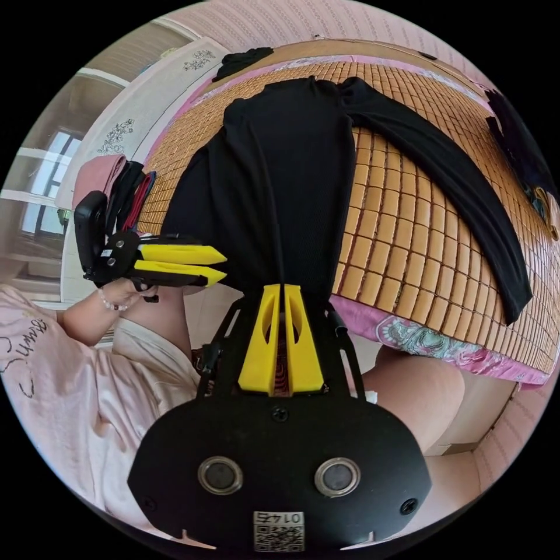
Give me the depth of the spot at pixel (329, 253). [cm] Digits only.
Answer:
18.9
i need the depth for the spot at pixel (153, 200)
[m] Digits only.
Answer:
0.417
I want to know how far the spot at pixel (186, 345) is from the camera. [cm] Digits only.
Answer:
32.4
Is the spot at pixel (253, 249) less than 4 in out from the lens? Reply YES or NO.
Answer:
NO
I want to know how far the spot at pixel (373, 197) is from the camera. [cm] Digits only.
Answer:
16.6
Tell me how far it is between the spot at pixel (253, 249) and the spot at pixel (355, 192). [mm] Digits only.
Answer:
159
